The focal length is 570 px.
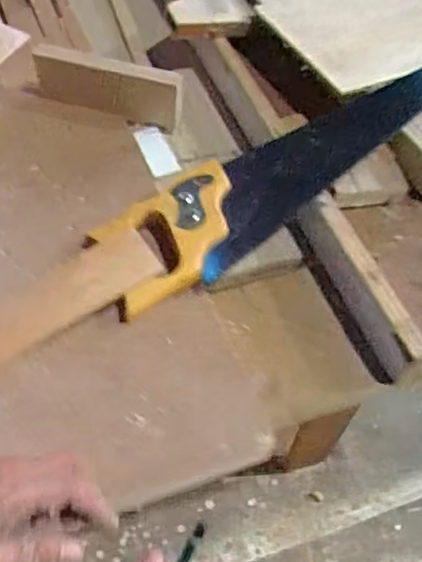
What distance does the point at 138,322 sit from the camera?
17.98 inches

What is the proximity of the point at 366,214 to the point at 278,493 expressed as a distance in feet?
2.603

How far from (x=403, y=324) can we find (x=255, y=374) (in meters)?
0.115

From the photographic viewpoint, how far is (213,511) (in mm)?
1108

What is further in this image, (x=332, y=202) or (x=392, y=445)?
(x=392, y=445)

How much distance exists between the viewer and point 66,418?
16.21 inches

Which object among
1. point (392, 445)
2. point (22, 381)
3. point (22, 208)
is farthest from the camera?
point (392, 445)

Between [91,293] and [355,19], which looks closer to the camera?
[91,293]

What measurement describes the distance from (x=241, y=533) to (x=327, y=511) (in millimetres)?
184

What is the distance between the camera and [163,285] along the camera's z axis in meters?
0.460

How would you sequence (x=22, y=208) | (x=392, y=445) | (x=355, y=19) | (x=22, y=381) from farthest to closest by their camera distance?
1. (x=392, y=445)
2. (x=355, y=19)
3. (x=22, y=208)
4. (x=22, y=381)

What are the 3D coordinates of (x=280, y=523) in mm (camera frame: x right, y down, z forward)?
(139, 485, 1118)

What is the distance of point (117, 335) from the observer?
449mm

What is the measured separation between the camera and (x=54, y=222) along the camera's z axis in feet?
1.674

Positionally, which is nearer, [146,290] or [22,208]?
[146,290]

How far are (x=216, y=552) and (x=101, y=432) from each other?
2.572ft

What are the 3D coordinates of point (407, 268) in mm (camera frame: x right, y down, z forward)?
(164, -9, 498)

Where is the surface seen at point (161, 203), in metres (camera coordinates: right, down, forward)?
(-0.043, -0.065, 0.490)

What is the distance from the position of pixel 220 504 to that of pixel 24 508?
0.906 m

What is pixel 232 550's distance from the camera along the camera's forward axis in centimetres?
107.8

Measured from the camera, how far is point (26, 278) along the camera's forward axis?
18.53 inches

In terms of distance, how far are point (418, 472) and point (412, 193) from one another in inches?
33.83

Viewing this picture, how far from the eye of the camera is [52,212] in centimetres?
51.6
